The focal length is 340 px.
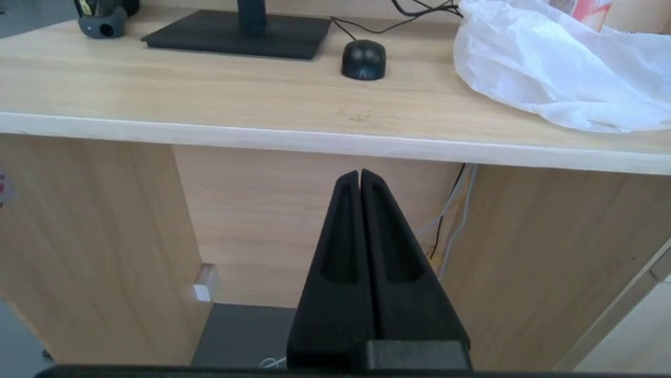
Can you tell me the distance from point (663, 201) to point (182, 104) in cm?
51.9

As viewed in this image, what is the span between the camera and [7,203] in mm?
449

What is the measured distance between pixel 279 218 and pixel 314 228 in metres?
0.11

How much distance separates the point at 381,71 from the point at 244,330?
3.549 feet

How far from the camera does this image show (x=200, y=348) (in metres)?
1.14

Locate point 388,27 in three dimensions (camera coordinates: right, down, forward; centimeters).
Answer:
(9.0, -28.0, 57.2)

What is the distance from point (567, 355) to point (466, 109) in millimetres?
454

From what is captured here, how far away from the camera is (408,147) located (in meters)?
0.27

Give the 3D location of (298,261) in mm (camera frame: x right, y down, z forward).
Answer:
(-120, 223, 1121)

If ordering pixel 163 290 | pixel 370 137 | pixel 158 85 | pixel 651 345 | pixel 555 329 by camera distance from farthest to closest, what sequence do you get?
1. pixel 163 290
2. pixel 555 329
3. pixel 651 345
4. pixel 158 85
5. pixel 370 137

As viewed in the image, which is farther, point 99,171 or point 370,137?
point 99,171

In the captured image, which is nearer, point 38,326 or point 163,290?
point 38,326

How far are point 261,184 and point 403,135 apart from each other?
0.70 metres

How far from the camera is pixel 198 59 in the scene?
39.1cm

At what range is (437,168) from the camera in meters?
0.87

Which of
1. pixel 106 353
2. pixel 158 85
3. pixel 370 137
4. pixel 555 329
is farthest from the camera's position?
pixel 106 353

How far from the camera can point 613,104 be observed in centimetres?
27.8

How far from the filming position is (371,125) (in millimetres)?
283

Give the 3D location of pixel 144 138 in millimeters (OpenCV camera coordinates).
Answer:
(-158, -46, 280)

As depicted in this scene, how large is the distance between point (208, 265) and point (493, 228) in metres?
0.88

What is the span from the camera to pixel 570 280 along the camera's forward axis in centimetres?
51.5

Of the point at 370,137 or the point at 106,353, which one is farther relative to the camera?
the point at 106,353

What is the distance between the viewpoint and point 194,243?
105.0 cm
